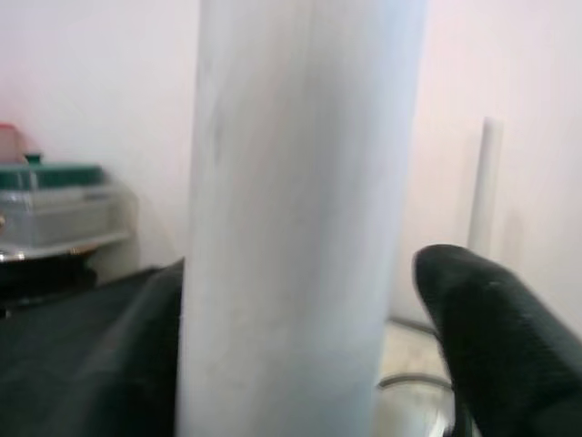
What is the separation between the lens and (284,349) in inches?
2.26

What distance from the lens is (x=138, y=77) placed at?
30.67 inches

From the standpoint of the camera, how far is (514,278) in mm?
73

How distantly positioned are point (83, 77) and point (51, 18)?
0.137m

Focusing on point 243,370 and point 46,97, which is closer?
point 243,370

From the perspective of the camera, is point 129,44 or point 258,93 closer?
point 258,93

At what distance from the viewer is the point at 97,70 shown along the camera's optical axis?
0.801 meters

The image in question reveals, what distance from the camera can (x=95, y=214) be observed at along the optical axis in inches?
32.96

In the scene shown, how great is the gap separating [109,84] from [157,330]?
0.871m

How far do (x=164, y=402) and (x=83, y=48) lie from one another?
932 mm

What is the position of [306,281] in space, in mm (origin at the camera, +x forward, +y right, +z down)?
(57, 3, 9)

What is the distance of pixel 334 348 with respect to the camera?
0.197 ft

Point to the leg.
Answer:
[300, 219]

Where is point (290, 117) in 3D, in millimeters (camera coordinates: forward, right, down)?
(60, 0, -16)

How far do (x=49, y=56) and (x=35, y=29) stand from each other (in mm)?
61

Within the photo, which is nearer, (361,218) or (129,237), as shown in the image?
(361,218)

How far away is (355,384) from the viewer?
0.207 ft

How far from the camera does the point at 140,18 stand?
2.482 ft
